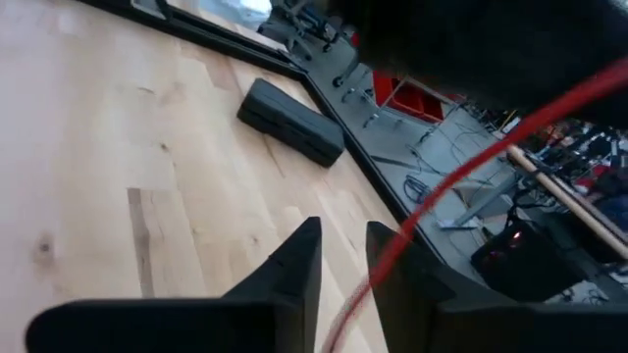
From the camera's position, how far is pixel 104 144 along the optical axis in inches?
11.02

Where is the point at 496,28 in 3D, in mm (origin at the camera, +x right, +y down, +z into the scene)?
(50, -41, 87)

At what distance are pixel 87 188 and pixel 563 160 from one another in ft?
9.253

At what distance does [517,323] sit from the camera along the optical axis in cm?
3.9

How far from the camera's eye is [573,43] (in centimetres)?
8.2

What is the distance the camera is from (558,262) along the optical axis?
1955 mm

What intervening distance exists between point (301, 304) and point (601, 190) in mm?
2933

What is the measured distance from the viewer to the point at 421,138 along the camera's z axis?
12.456 ft

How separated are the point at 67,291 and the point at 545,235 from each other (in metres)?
2.506

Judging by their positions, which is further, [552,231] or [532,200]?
[532,200]

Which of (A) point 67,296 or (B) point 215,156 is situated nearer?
(A) point 67,296

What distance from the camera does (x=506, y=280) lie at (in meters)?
2.144

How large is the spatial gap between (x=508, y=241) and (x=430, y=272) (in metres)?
2.512

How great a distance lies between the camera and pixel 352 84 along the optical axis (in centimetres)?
349.2

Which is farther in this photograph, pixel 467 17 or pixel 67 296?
pixel 67 296

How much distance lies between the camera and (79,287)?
194 millimetres

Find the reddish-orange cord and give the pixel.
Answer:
(453,175)

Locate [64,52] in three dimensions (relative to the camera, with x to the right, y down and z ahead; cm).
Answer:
(-26.6, -13.4, 33.3)
